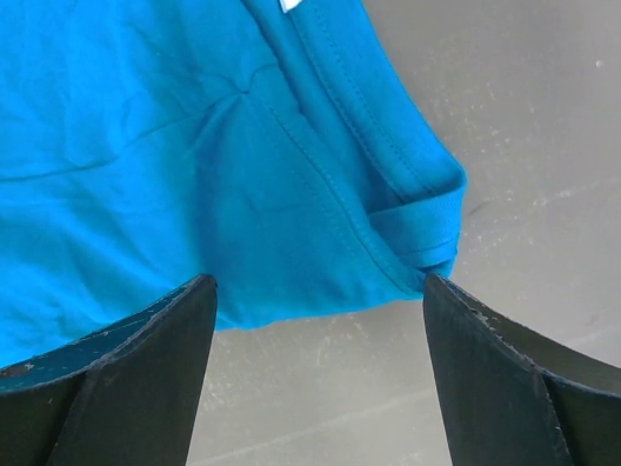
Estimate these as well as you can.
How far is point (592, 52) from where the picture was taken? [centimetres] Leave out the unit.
14.6
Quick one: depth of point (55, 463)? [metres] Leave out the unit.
0.063
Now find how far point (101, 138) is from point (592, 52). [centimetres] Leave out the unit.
16.8
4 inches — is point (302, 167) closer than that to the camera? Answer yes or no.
no
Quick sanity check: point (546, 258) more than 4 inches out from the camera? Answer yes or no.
yes
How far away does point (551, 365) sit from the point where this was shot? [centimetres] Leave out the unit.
7.8
